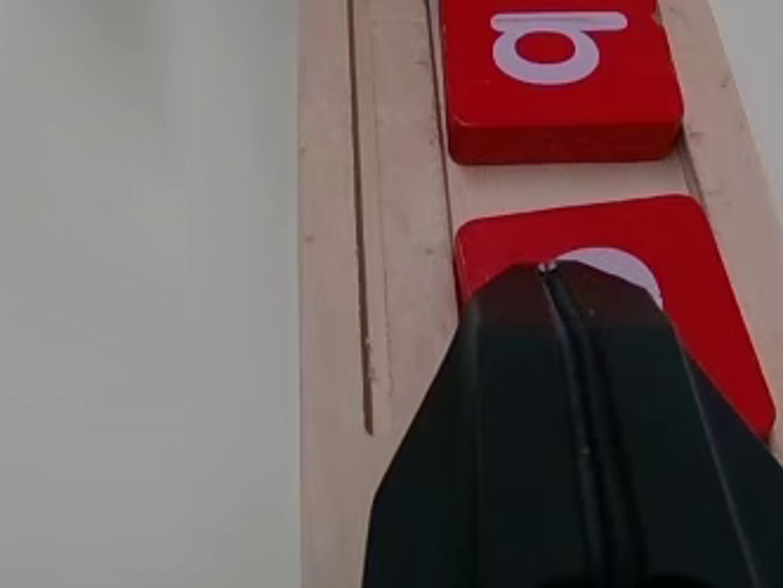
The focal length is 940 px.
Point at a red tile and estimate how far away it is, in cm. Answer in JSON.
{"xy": [553, 43], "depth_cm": 13.2}
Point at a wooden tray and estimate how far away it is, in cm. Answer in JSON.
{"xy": [385, 201], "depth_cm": 12.4}
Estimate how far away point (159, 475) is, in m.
0.110
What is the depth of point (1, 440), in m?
0.111
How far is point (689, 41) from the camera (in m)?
0.142
